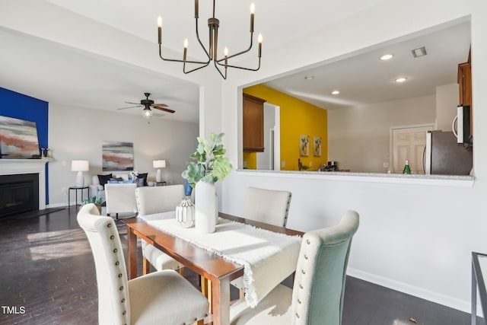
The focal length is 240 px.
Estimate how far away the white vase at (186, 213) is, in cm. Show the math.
Edge pixels: (185, 195), (185, 228)
True size ≈ 22.1 cm
Apparent size = 228 - 195 = 33 px
Depth = focal length × true size / apparent size = 240 × 22.1 / 33 = 160.7 cm
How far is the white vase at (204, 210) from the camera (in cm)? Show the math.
Edge pixels: (205, 182), (205, 233)
True size ≈ 33.1 cm
Apparent size = 233 - 182 = 51 px
Depth = focal length × true size / apparent size = 240 × 33.1 / 51 = 155.8 cm
